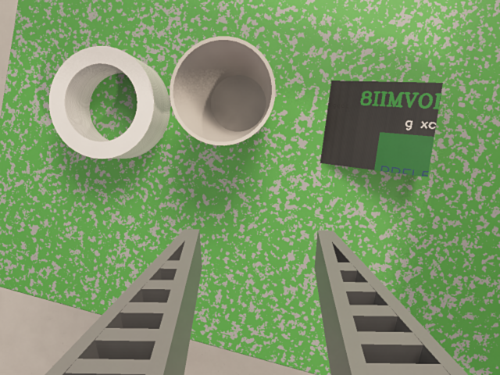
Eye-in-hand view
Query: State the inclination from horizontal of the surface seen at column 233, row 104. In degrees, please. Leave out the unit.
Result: 0
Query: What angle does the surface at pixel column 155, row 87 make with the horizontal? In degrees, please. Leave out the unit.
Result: 89
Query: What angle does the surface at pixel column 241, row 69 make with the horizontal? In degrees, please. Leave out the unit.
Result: 80
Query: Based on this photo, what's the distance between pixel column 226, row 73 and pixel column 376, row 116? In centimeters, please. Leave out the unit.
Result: 15.5
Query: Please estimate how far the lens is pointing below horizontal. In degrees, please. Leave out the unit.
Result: 81
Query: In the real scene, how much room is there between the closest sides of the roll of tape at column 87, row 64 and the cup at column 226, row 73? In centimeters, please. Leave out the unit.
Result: 3.4
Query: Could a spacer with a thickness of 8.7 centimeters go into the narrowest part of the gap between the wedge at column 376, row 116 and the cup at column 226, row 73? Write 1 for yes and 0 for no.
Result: 0
